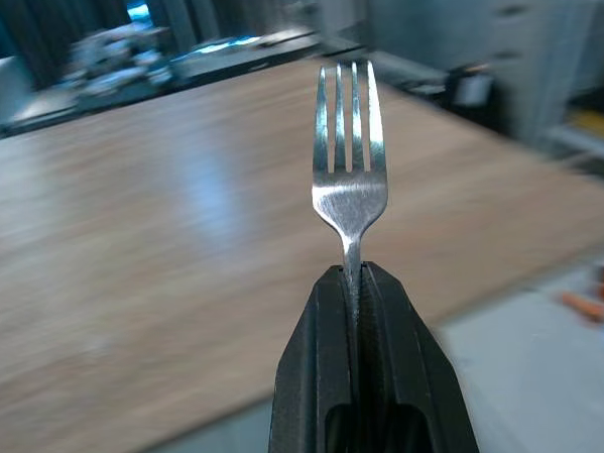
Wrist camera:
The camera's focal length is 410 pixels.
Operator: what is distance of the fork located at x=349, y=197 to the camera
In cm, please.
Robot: 12.2 cm, roughly.
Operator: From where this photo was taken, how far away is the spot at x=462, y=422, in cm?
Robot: Roughly 6.4 cm.
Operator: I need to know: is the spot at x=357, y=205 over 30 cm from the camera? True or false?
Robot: False.
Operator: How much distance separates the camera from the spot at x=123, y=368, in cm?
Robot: The depth is 23.8 cm.
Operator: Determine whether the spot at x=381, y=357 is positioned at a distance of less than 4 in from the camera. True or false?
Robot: True.
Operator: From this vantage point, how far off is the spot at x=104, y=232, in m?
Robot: It's 0.372 m away.
